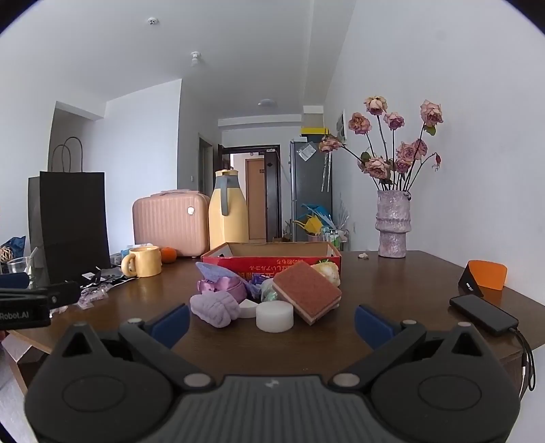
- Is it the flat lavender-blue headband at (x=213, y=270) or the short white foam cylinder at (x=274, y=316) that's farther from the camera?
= flat lavender-blue headband
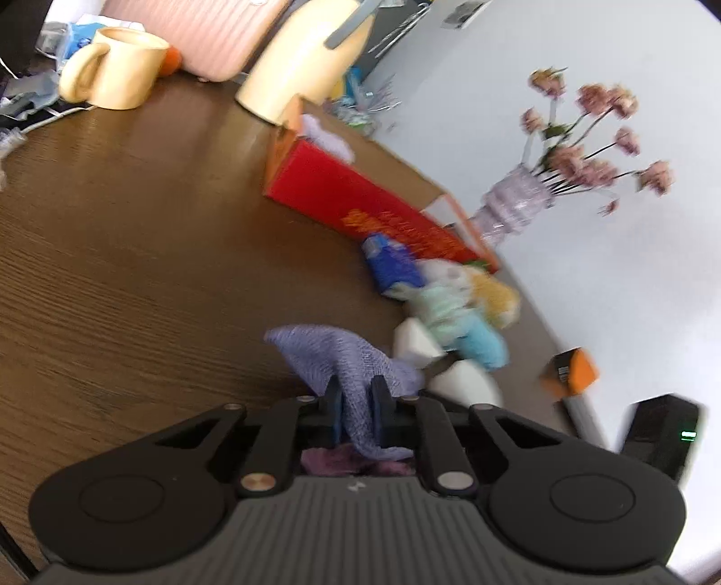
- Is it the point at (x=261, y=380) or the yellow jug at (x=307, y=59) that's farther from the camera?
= yellow jug at (x=307, y=59)
